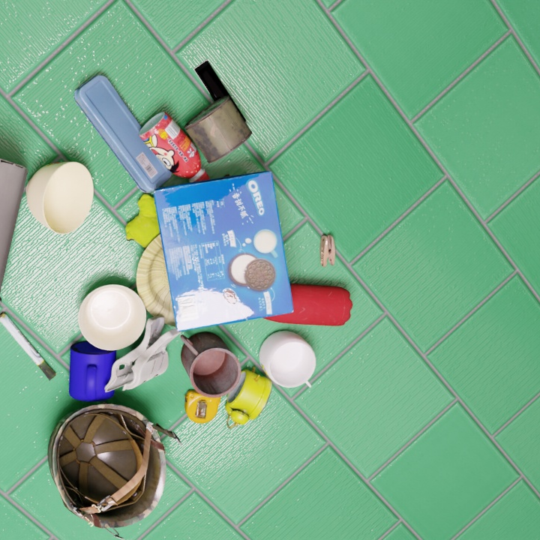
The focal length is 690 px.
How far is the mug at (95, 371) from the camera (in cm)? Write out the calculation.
Edges: (86, 341), (86, 401)
Real size ≈ 10.4 cm
Size in pixels = 401 - 341 = 60 px
Distance from the camera = focal length · real size / size in pixels = 690 · 10.4 / 60 = 119.6 cm
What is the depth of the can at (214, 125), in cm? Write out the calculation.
Edges: (196, 146), (241, 114)
Real size ≈ 9.2 cm
Size in pixels = √((241 - 196)² + (146 - 114)²) = 55 px
Distance from the camera = focal length · real size / size in pixels = 690 · 9.2 / 55 = 115.4 cm
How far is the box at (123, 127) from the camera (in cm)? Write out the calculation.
Edges: (85, 82), (159, 187)
Real size ≈ 21.4 cm
Size in pixels = √((159 - 85)² + (187 - 82)²) = 128 px
Distance from the camera = focal length · real size / size in pixels = 690 · 21.4 / 128 = 115.4 cm
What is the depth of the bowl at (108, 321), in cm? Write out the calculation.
Edges: (78, 317), (146, 317)
Real size ≈ 11.9 cm
Size in pixels = 146 - 78 = 68 px
Distance from the camera = focal length · real size / size in pixels = 690 · 11.9 / 68 = 120.8 cm
